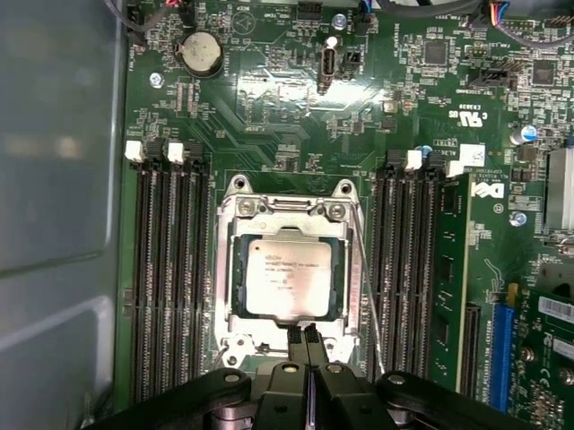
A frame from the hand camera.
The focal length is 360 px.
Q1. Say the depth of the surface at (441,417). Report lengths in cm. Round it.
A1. Close to 9 cm.

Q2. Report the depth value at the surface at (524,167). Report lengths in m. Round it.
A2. That's 0.19 m.

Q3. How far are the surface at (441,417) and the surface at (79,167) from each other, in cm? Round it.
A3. They're about 16 cm apart.

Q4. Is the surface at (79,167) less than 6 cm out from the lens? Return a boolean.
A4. False

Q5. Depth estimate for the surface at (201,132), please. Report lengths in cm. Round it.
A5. 19 cm.

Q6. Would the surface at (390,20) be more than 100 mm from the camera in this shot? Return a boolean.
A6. True

